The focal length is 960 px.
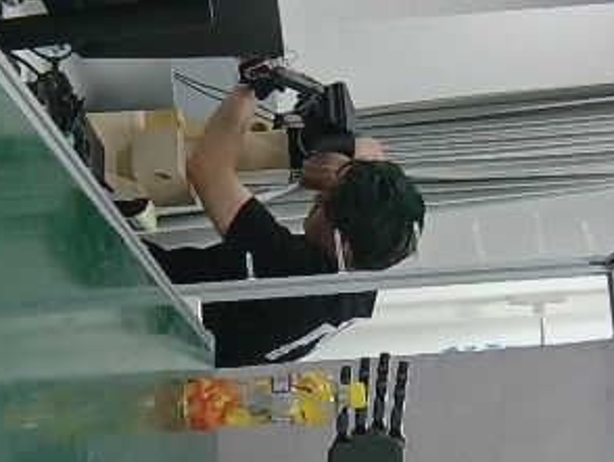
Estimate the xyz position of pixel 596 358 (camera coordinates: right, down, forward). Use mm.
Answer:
(521, 229, 1722)

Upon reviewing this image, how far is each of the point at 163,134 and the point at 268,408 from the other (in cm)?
93.5

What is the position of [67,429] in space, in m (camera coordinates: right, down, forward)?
(-0.163, 0.135, 0.647)

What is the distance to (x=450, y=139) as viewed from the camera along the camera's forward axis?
10.095ft

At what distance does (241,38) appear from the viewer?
1.420m

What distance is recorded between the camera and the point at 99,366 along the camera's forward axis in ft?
2.475

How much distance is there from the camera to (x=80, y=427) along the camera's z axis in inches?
26.74

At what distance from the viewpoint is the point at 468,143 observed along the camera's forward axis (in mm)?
3080

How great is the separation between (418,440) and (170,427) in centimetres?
75.2

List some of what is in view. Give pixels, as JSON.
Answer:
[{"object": "bottle", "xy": [264, 400]}]

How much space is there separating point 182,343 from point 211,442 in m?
0.256

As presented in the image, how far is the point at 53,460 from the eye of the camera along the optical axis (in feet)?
1.988

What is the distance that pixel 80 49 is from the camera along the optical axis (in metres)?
1.384

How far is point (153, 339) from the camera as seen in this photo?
3.271 feet
